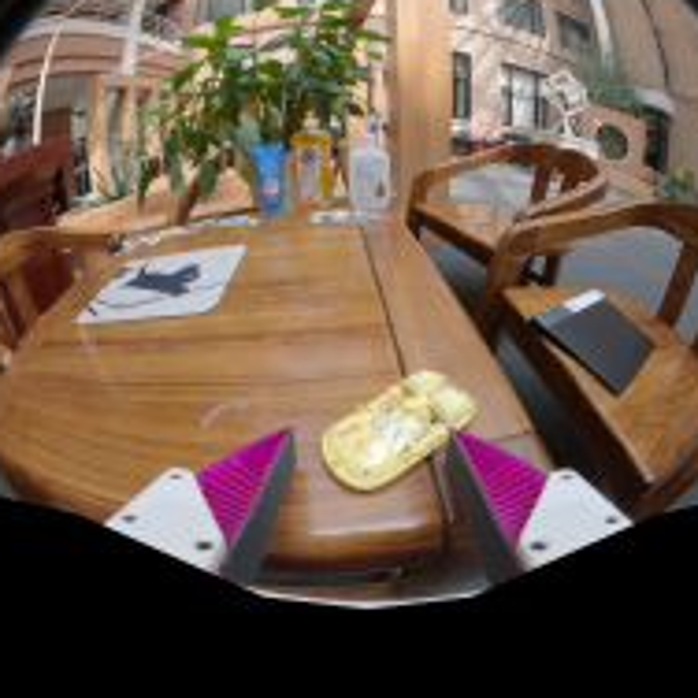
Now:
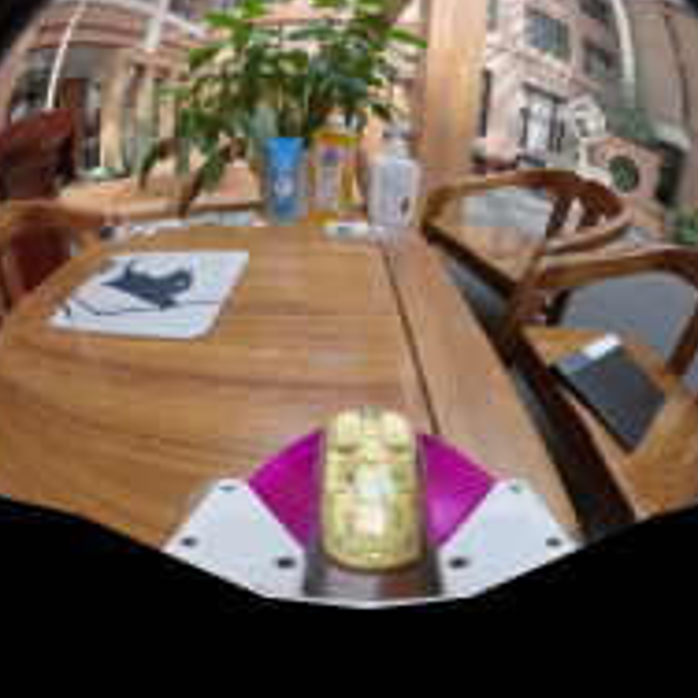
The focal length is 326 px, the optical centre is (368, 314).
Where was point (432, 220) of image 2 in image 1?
[417, 205]
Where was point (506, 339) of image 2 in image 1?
[491, 303]
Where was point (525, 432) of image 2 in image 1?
[478, 354]
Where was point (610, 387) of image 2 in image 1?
[593, 336]
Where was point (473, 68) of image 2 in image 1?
[443, 56]
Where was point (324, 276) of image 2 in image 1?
[310, 256]
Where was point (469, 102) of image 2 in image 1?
[442, 88]
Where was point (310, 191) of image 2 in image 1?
[294, 188]
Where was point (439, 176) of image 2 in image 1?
[422, 162]
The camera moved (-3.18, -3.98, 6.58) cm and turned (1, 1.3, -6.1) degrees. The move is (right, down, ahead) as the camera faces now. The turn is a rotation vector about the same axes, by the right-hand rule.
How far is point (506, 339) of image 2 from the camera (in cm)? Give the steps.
Same point in image 1: (491, 303)
Lens distortion: too large to triangulate
Depth by eye: about 68.2 cm
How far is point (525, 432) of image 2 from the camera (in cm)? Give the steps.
Same point in image 1: (478, 354)
Lens distortion: too large to triangulate
Depth by eye: about 21.7 cm
